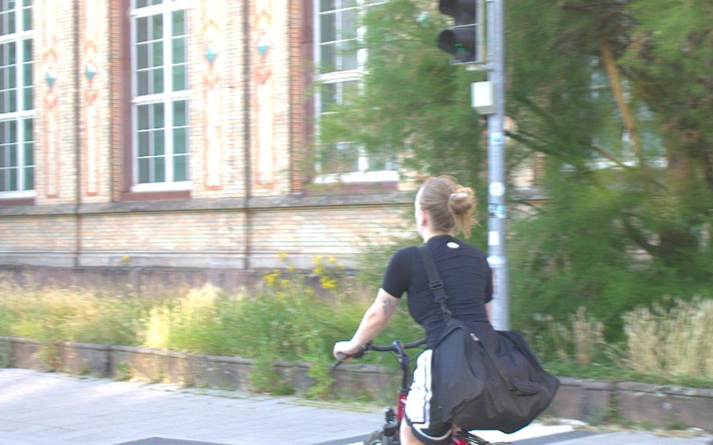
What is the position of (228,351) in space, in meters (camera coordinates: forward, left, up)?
(17.37, 1.18, -1.19)

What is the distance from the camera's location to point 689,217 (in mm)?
14753

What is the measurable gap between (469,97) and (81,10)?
55.2ft

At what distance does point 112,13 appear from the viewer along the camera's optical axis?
30531mm

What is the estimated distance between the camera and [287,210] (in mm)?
26496

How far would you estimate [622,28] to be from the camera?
1540cm

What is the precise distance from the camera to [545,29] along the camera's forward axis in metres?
15.8

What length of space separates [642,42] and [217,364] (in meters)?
4.81

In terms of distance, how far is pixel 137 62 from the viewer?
3018cm

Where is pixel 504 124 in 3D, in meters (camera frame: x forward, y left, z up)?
(13.58, -1.06, 0.70)

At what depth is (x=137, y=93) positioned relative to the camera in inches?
1189

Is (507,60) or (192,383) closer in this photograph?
(507,60)

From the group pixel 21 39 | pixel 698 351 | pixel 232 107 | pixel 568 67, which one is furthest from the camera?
pixel 21 39

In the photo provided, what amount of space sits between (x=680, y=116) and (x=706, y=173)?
26.3 inches

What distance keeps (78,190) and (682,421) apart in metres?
19.8

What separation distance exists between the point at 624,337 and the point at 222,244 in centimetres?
1404

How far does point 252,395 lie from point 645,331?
418 centimetres

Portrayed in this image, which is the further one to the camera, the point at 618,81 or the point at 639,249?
the point at 618,81

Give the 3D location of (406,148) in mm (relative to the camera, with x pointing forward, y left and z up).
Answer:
(15622, -414, 611)

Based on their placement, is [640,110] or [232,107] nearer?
[640,110]

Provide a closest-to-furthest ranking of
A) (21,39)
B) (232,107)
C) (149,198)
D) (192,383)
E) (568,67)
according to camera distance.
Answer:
(568,67) < (192,383) < (232,107) < (149,198) < (21,39)

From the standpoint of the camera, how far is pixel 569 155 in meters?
15.6

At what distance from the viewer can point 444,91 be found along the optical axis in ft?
50.9
